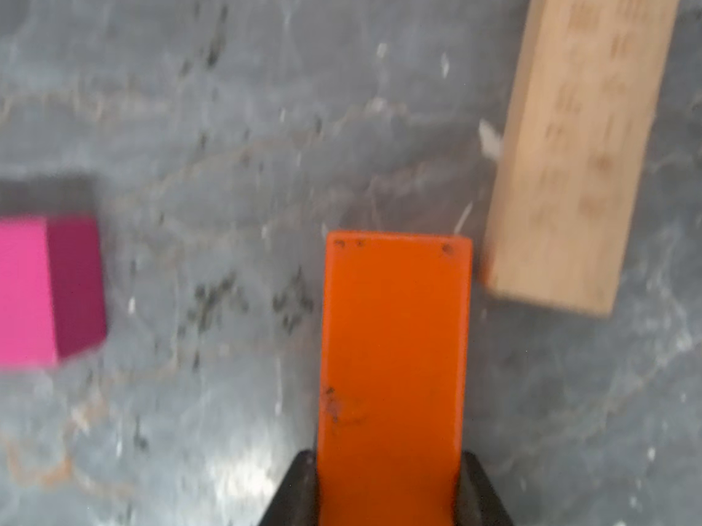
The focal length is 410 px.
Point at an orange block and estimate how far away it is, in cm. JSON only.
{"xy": [404, 386], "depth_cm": 8.0}
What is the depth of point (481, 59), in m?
0.09
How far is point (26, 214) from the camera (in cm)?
9.6
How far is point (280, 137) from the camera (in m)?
0.09
